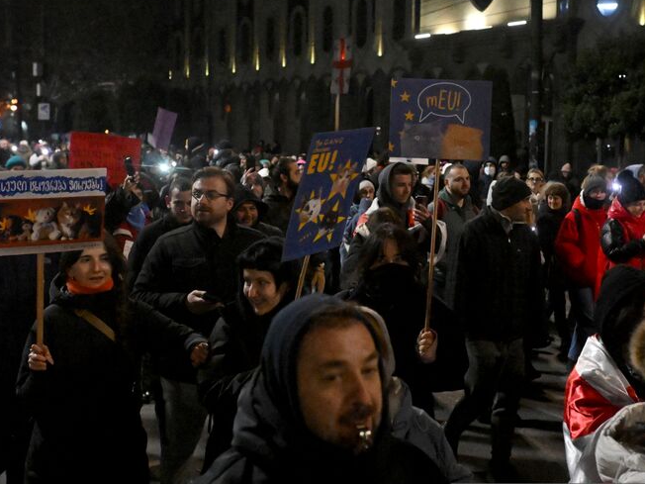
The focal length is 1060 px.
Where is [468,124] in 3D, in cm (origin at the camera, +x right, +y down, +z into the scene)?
(108, -87, 773)

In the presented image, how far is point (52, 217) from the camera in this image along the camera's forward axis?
500 cm

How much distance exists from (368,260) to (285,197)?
4.54 meters

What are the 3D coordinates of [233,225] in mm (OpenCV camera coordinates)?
(-524, -102, 6353)

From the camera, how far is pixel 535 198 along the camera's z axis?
12.4 meters

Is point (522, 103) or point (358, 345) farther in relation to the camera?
point (522, 103)

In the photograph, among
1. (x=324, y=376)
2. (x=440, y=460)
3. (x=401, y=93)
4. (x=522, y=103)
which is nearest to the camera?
(x=324, y=376)

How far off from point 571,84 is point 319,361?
2550 cm

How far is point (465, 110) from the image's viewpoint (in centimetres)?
772

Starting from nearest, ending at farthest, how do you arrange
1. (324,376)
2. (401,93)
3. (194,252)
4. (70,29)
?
(324,376), (194,252), (401,93), (70,29)

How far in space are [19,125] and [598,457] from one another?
4709 cm

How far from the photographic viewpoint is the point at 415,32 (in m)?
39.6

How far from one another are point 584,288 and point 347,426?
283 inches

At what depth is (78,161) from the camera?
915 centimetres

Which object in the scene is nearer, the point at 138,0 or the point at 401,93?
the point at 401,93

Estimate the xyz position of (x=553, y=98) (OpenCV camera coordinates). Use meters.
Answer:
(6.64, -4.13, 29.90)

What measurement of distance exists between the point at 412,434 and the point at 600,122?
2343cm

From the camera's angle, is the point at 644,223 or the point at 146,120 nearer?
the point at 644,223

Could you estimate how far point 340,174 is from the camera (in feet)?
19.8

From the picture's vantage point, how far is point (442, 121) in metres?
7.75

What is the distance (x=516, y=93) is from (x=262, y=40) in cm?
2319

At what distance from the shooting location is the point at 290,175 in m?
10.3

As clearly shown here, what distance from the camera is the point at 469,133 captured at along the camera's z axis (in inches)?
298
